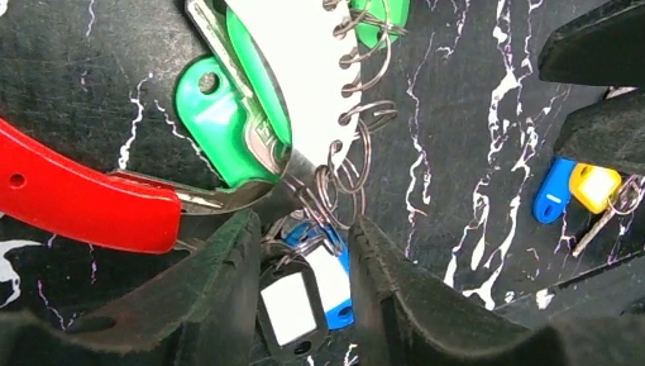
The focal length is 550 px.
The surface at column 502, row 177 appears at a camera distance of 224 millimeters.
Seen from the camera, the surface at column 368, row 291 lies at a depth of 98 millimeters.
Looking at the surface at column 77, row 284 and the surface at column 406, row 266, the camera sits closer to the surface at column 406, row 266.
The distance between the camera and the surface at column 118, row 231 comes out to 131 millimeters.
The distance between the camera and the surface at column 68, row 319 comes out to 143 millimeters.
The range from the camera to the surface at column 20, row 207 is 118 millimeters.
